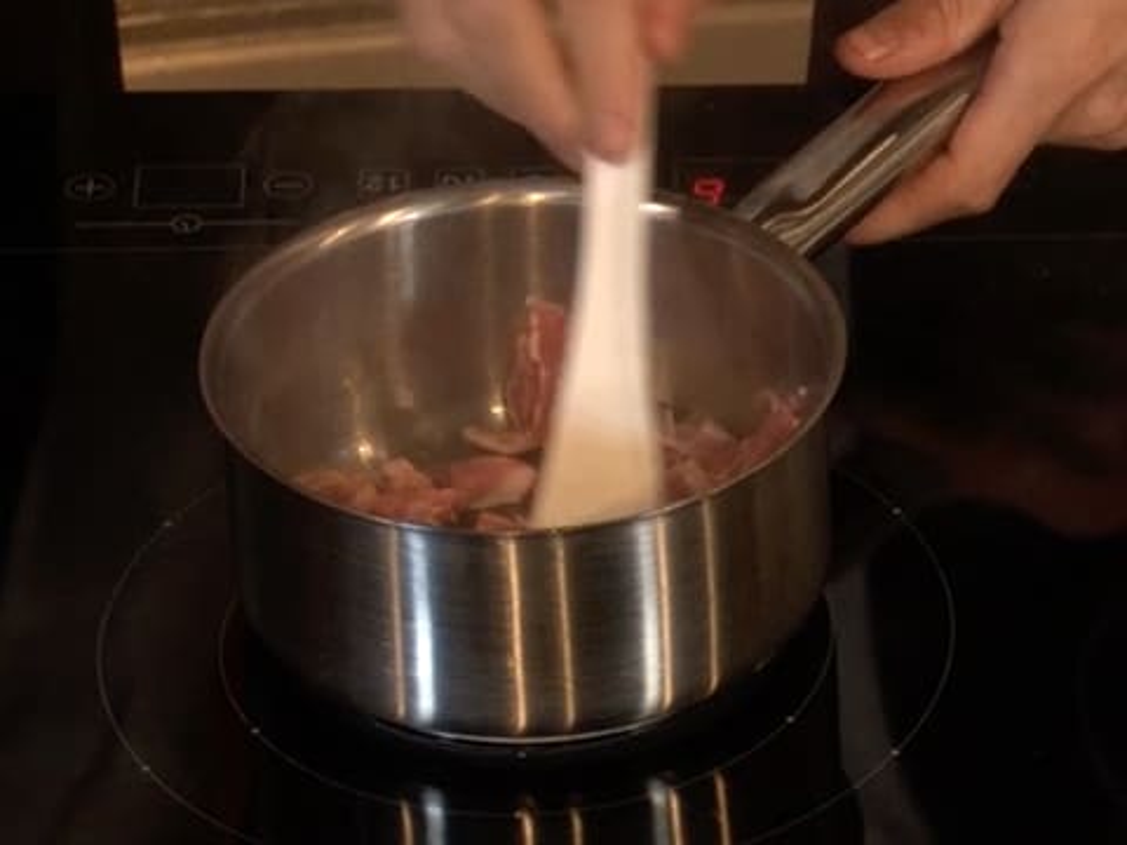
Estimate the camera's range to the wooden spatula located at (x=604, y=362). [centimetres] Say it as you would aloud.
One hundred one centimetres

